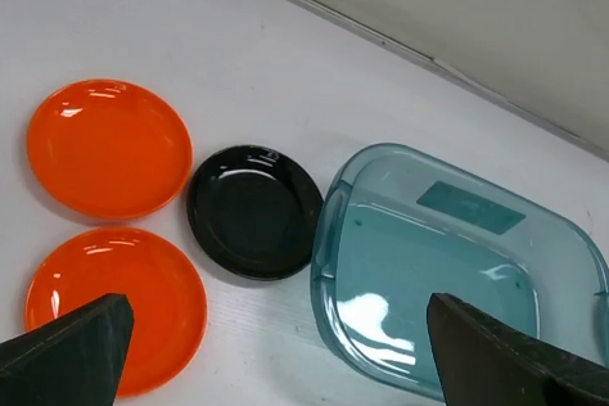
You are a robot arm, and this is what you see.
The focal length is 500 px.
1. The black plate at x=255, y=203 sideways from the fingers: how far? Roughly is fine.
Roughly 4cm to the left.
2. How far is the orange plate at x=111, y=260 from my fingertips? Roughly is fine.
About 35cm straight-line.
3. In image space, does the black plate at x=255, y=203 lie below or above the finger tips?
The black plate at x=255, y=203 appears above the finger tips in the picture.
